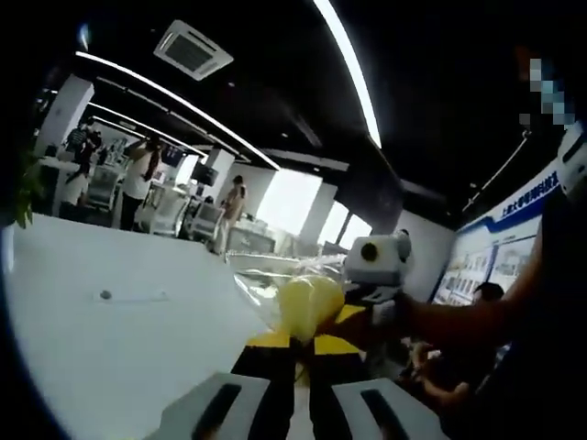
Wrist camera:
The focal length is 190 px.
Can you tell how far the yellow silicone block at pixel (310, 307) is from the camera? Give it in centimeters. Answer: 10.7 centimeters.
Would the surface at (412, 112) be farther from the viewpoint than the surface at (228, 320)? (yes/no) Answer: Yes.
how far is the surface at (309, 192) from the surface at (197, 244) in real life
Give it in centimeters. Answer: 326.8 centimeters.
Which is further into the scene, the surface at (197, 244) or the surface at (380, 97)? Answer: The surface at (380, 97).
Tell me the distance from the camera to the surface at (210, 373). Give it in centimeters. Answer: 30.1 centimeters.
